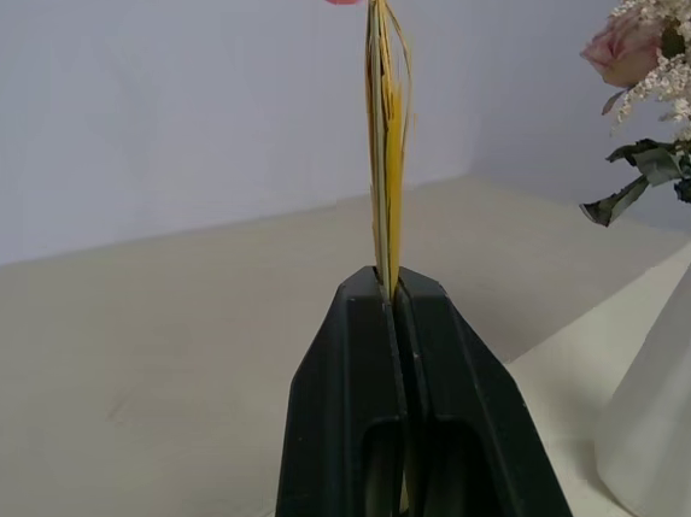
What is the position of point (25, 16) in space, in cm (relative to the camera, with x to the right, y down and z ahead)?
(-27.7, -21.1, 39.9)

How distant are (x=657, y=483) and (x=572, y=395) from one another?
10.2 cm

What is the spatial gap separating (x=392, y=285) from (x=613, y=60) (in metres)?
0.184

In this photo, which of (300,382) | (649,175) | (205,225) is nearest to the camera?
(300,382)

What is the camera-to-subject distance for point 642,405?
0.237m

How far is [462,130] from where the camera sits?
2.840 feet

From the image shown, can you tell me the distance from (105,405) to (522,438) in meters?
0.299

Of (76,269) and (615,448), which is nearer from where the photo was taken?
(615,448)

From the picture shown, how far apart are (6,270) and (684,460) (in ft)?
1.781

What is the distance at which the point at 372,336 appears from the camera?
7.0 centimetres

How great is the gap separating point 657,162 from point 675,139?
11 mm

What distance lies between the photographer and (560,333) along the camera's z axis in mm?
417

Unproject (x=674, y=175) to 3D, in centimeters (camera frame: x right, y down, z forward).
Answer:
(13.5, -3.4, 19.5)

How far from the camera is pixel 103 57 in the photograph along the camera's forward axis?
1.472 feet

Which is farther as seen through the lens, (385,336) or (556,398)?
(556,398)

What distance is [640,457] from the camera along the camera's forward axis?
0.237m

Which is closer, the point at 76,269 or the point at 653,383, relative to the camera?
the point at 653,383

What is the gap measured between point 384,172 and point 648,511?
0.256 meters

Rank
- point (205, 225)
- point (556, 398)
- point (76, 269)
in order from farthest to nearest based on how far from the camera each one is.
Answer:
1. point (205, 225)
2. point (76, 269)
3. point (556, 398)

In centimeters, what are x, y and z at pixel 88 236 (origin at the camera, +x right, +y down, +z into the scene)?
(-27.0, -2.3, 49.2)

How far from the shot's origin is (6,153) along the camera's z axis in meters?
0.420

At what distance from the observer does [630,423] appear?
0.242 meters

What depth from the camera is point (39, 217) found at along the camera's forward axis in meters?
0.454
